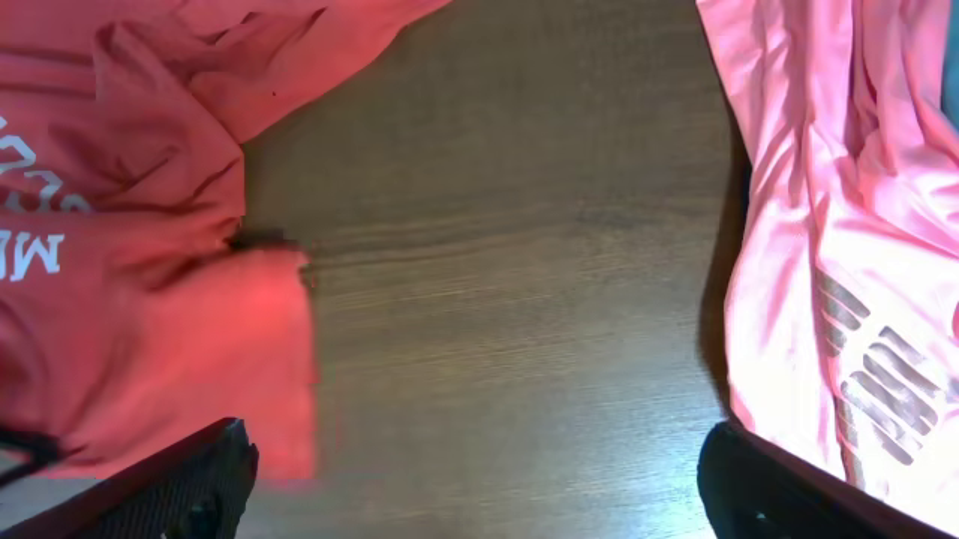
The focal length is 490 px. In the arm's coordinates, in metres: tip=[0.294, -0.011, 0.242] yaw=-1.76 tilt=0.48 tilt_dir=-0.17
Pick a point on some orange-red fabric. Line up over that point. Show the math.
Orange-red fabric: at (158, 327)
Where the gripper would land: (479, 336)
Error right in the image ≈ -0.229 m
Error up in the image ≈ 0.004 m
Image right, in the arm's axes = (cos(yaw), sin(yaw)) = (cos(-1.76), sin(-1.76)) = (-0.188, -0.982)
Image up, in the arm's axes = (-sin(yaw), cos(yaw)) = (0.982, -0.188)
Move = error right × image right + error up × image up = -0.229 × (-0.188, -0.982) + 0.004 × (0.982, -0.188) = (0.047, 0.224) m
Target = tip + move = (0.294, -0.011) + (0.047, 0.224) = (0.341, 0.213) m
Distance to move = √(0.047² + 0.224²) = 0.229 m
Lined up to begin with (within 0.02 m)? 0.229 ≥ 0.02, so no
